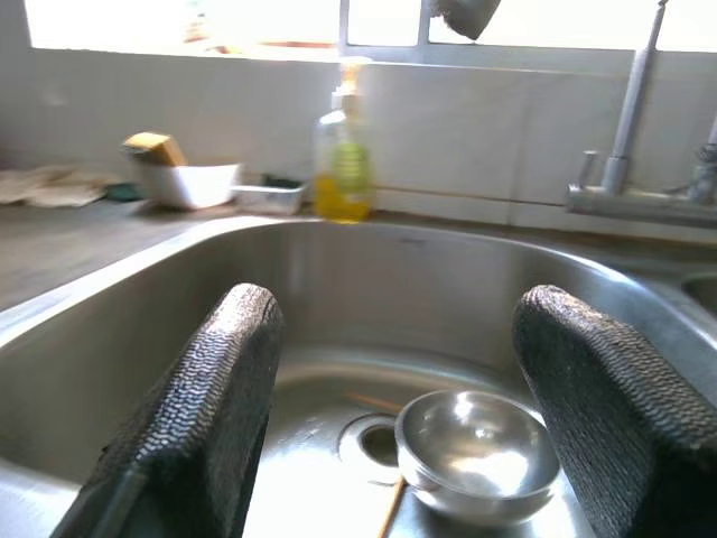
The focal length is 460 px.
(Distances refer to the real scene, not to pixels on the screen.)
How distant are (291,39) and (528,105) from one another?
398mm

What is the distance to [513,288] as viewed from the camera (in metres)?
0.519

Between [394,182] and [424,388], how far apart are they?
0.863 ft

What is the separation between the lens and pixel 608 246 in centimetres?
52.4

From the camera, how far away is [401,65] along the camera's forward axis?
21.51 inches

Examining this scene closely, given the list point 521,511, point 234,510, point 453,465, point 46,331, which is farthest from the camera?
point 453,465

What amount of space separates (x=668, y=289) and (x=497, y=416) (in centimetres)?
19.6

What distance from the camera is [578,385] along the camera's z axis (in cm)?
7.6

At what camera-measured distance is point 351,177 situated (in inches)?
20.85

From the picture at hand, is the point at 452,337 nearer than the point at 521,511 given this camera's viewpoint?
No

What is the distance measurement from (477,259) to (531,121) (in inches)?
6.92

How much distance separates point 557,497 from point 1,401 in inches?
17.20

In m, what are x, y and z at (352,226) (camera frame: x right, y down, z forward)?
(-0.008, -0.044, 0.553)

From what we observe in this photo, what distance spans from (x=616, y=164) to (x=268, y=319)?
0.456 m

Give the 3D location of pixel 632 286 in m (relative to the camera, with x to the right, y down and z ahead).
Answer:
(0.252, 0.022, 0.417)

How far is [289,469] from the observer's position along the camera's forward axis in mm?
439

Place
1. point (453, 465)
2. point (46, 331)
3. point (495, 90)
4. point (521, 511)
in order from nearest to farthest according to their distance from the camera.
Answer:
point (46, 331)
point (521, 511)
point (453, 465)
point (495, 90)

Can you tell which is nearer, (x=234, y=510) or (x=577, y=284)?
(x=234, y=510)

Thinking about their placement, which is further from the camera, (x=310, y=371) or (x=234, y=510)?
(x=310, y=371)

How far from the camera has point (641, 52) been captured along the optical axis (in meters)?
0.418

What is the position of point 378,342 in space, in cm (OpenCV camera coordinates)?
(2.5, 10.3, 58.9)

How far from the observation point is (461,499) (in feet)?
1.167

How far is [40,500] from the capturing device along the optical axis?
155 millimetres
